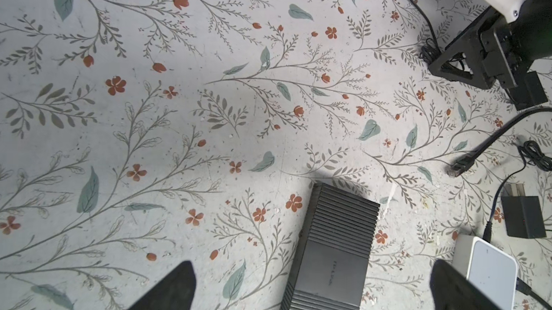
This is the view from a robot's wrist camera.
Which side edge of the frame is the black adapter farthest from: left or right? left
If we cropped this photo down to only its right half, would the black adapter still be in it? yes
